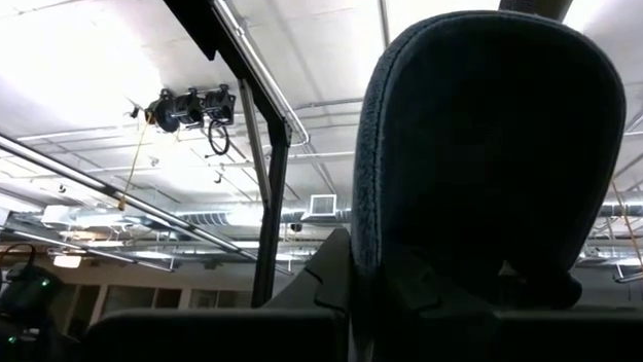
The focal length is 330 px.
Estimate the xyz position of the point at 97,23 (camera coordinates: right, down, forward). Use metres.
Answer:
(-1.513, -1.064, 2.214)

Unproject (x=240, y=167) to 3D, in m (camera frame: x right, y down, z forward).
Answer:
(-0.941, -0.159, 3.830)

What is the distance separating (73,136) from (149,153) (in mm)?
727

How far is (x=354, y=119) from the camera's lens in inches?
125.86

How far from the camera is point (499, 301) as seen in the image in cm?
15.0

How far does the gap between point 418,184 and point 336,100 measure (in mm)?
2899

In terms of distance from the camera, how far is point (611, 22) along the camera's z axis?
2.106m

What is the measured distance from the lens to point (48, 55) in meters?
2.448

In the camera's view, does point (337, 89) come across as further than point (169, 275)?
No

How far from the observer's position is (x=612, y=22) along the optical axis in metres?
2.106

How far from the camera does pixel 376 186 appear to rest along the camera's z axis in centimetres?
8.6

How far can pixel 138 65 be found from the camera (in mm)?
2568

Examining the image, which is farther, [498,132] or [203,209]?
[203,209]

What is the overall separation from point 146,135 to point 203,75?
1.136 m

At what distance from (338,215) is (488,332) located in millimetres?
4423

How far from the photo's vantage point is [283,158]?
2.803 ft

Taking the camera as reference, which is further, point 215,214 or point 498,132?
point 215,214
